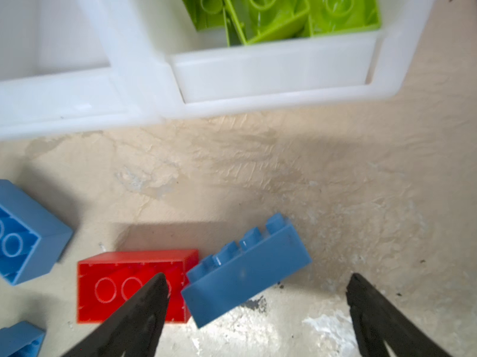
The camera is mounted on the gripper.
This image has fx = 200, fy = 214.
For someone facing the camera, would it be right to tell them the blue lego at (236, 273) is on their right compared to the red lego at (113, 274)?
no

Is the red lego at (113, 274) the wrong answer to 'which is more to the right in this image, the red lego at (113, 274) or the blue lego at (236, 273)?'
yes

